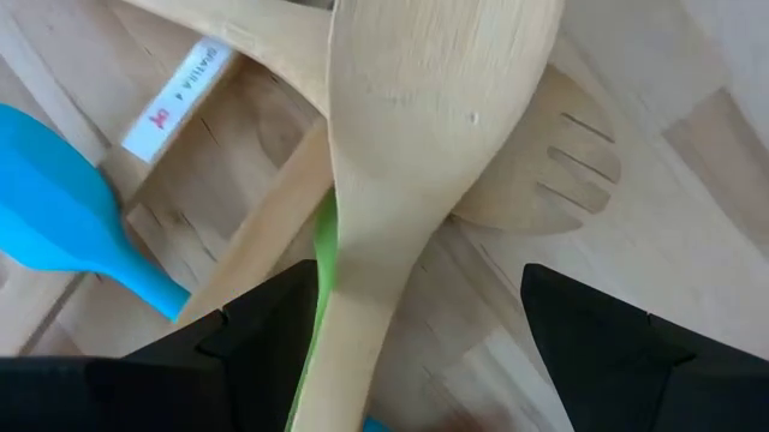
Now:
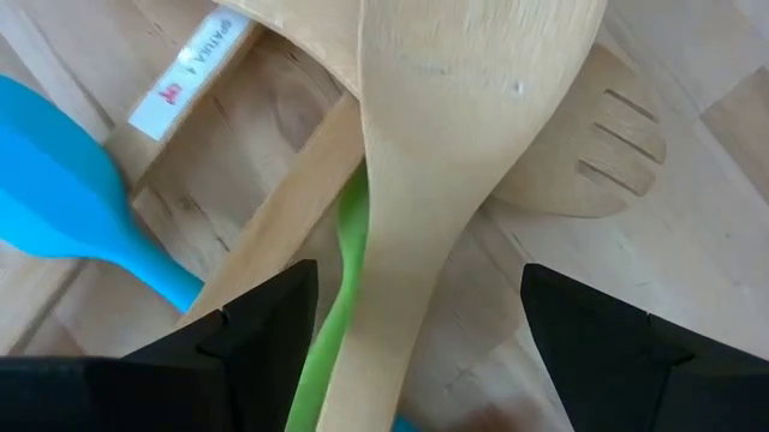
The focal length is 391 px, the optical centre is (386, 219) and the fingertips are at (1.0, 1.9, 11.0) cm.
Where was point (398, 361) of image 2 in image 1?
[367, 364]
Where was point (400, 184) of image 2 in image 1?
[366, 207]
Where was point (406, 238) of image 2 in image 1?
[372, 254]
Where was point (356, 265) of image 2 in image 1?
[329, 275]
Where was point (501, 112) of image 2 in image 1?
[458, 140]
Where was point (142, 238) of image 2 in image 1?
[133, 252]
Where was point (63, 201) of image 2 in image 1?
[60, 219]
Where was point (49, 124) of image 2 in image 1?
[49, 150]
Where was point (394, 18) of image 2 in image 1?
[359, 53]
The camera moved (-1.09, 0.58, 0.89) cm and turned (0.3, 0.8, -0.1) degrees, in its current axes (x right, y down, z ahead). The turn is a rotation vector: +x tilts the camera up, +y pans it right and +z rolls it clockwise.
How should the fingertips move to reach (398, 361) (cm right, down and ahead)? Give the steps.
In image 1: (367, 364)
Lens distortion: small
With the camera's turn undone = (367, 364) rotated by (-0.3, -0.8, 0.1) degrees = (361, 366)
Disparity in x = 361 - 398 = -37 px
Pixels from centre = 361 - 386 = -25 px
Depth = (focal length × move right - pixels from centre × move ahead) / disparity = (391 × (-1.09) - (-25) × 0.89) / (-37) = (-426.19 - (-22.25)) / (-37) = -403.94 / (-37) = 10.9 cm
Right of the camera = (x - centre x) × depth / focal length = (398 - 386) × 10.9 / 391 = 0.3 cm
Down from the camera = (y - centre y) × depth / focal length = (361 - 219) × 10.9 / 391 = 4.0 cm
Offset = (right, down, depth) - fingertips = (0.3, 4.0, 10.9) - (1.0, 1.9, 11.0) = (-0.7, 2.1, -0.1) cm
If I closed now, would that point be between the fingertips? no
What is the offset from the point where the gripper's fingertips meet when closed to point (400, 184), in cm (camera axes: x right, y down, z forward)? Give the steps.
In image 1: (366, 207)
Lens distortion: small
With the camera's turn undone = (366, 207) rotated by (-0.3, -0.8, 0.1) degrees = (361, 209)
Disparity in x = 361 - 400 = -39 px
Pixels from centre = 361 - 386 = -25 px
Depth = (focal length × move right - pixels from centre × move ahead) / disparity = (391 × (-1.09) - (-25) × 0.89) / (-39) = (-426.19 - (-22.25)) / (-39) = -403.94 / (-39) = 10.4 cm
Right of the camera = (x - centre x) × depth / focal length = (400 - 386) × 10.4 / 391 = 0.4 cm
Down from the camera = (y - centre y) × depth / focal length = (184 - 219) × 10.4 / 391 = -0.9 cm
Offset = (right, down, depth) - fingertips = (0.4, -0.9, 10.4) - (1.0, 1.9, 11.0) = (-0.6, -2.8, -0.6) cm
If I closed now, would that point be between the fingertips? no
